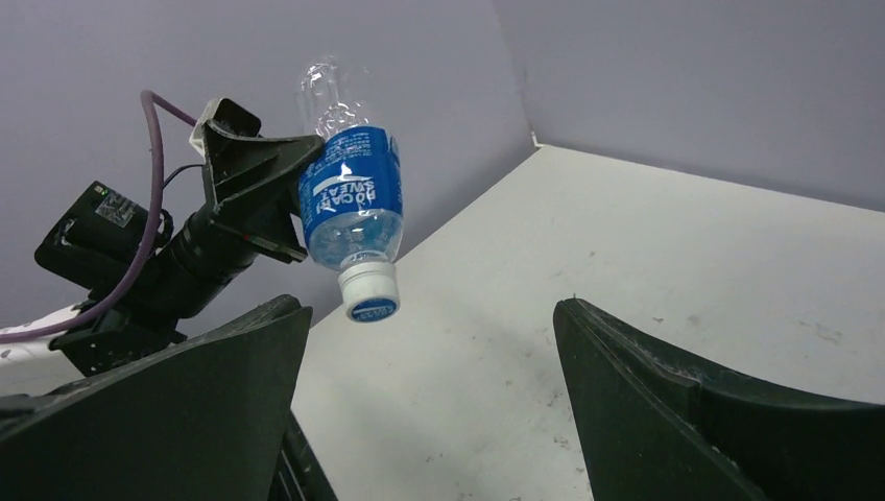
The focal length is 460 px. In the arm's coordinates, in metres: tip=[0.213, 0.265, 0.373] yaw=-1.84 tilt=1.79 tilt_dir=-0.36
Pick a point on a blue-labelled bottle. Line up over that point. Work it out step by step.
Blue-labelled bottle: at (349, 185)
Spot straight below the gripper: below the picture
Gap right in the picture ≈ -0.051 m
Gap up in the picture ≈ 0.117 m
Picture right, in the arm's axes = (cos(yaw), sin(yaw)) = (cos(-1.84), sin(-1.84)) = (-0.266, -0.964)
Picture up, in the arm's axes = (-sin(yaw), cos(yaw)) = (0.964, -0.266)
Move = gap right × picture right + gap up × picture up = -0.051 × (-0.266, -0.964) + 0.117 × (0.964, -0.266) = (0.126, 0.018) m
Target = tip + move = (0.213, 0.265) + (0.126, 0.018) = (0.339, 0.283) m
Length of the move = √(0.126² + 0.018²) = 0.127 m
Lined up already (within 0.02 m)? 0.127 ≥ 0.02, so no
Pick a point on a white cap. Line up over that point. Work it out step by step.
White cap: at (366, 281)
Spot straight below the gripper: below the picture
Gap right in the picture ≈ -0.050 m
Gap up in the picture ≈ 0.069 m
Picture right, in the arm's axes = (cos(yaw), sin(yaw)) = (cos(-1.84), sin(-1.84)) = (-0.266, -0.964)
Picture up, in the arm's axes = (-sin(yaw), cos(yaw)) = (0.964, -0.266)
Move = gap right × picture right + gap up × picture up = -0.050 × (-0.266, -0.964) + 0.069 × (0.964, -0.266) = (0.080, 0.030) m
Target = tip + move = (0.213, 0.265) + (0.080, 0.030) = (0.293, 0.295) m
Length of the move = √(0.080² + 0.030²) = 0.085 m
Lined up already (within 0.02 m)? 0.085 ≥ 0.02, so no
